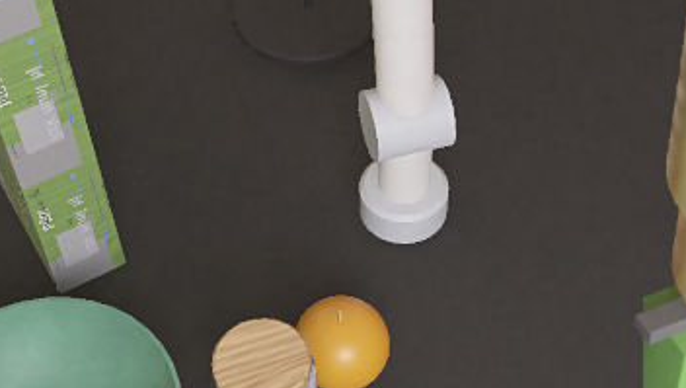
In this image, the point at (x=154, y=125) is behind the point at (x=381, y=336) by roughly 191 mm.
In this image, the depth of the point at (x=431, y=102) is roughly 843 mm.
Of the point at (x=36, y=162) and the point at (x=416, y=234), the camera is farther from the point at (x=416, y=234).
